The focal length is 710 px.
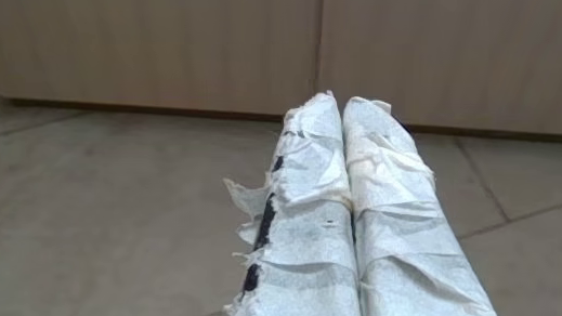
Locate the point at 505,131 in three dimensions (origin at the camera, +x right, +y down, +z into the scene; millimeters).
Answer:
(304, -36, 962)

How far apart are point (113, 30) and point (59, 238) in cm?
26.0

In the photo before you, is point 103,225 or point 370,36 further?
point 103,225

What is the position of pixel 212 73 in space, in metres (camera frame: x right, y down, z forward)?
(-0.083, -0.103, 0.861)

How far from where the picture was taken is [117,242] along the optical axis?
856 millimetres

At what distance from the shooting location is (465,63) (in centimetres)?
81.3

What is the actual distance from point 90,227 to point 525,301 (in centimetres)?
52.7

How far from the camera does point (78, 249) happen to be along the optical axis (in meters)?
0.849

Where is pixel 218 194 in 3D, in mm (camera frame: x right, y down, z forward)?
(-80, 47, 899)

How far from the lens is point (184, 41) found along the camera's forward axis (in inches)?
32.27

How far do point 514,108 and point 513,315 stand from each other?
25.0 centimetres

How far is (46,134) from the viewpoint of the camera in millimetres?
958

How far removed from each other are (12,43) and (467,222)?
59.5 centimetres

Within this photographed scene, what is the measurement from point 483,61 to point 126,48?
16.34 inches

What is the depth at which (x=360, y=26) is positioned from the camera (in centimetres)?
77.8

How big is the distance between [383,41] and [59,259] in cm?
45.7

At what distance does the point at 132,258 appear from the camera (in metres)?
0.844

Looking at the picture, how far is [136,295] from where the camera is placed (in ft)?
2.667

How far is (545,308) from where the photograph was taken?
81.2 centimetres
